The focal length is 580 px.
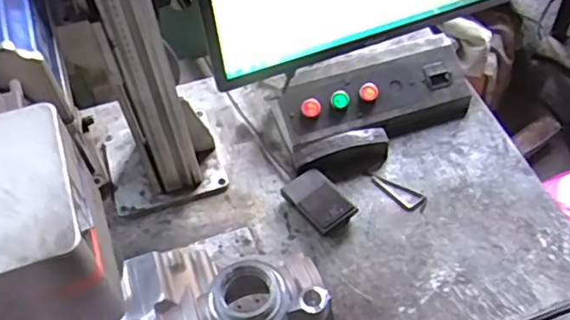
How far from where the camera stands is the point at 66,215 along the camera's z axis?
33.1 centimetres

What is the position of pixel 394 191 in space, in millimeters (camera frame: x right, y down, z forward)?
(176, 51, 911)

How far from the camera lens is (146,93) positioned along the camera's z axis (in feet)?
2.484

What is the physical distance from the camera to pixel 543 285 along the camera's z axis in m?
0.802

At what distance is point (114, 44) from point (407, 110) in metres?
0.499

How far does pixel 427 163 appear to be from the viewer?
0.955 meters

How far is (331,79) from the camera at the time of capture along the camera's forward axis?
39.14 inches

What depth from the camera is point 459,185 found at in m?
0.929

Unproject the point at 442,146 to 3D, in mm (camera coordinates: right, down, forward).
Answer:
(270, -21, 977)

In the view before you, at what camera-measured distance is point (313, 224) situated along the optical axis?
859 millimetres

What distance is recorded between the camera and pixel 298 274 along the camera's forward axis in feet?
2.159

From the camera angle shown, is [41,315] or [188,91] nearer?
[41,315]

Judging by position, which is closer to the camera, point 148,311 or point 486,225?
point 148,311

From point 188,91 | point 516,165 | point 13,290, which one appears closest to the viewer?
point 13,290

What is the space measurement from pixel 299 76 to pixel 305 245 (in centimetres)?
30.1

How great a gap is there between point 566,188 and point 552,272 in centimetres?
62.2

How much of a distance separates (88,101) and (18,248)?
90.1cm

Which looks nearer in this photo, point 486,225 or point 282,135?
point 486,225

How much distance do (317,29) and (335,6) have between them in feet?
0.114

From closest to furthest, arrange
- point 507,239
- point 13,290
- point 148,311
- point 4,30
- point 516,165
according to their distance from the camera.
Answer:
point 13,290 < point 4,30 < point 148,311 < point 507,239 < point 516,165

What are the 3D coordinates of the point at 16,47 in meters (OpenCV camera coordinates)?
(-0.198, -0.082, 0.450)

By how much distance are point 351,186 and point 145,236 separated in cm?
32.8

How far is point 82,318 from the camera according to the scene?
37.2 cm
